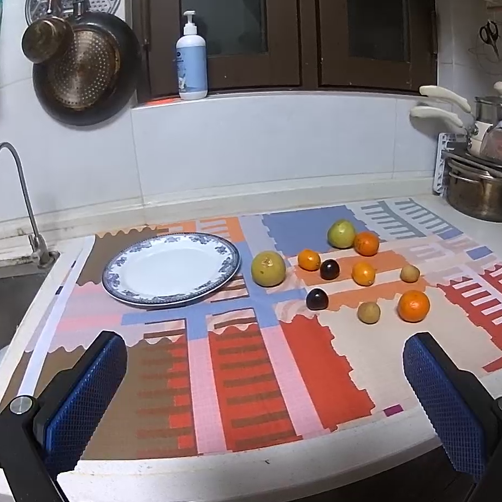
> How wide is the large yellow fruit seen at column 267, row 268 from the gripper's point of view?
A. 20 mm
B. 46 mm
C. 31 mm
B
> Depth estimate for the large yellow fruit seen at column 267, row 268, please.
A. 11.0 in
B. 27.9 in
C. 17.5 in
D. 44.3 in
C
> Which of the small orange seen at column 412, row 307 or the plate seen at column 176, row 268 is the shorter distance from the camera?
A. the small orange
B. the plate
A
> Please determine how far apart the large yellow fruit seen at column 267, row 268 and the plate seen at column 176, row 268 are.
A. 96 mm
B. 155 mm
B
